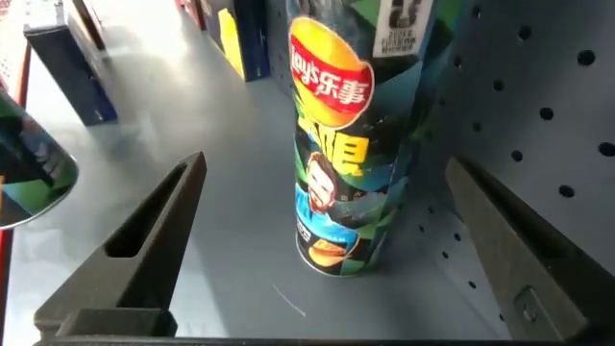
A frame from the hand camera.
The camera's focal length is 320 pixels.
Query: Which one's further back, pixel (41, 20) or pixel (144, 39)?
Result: pixel (144, 39)
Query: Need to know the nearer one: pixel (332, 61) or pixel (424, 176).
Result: pixel (332, 61)
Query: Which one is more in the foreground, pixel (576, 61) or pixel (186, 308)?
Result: pixel (576, 61)
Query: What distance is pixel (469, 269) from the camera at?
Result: 0.213 m
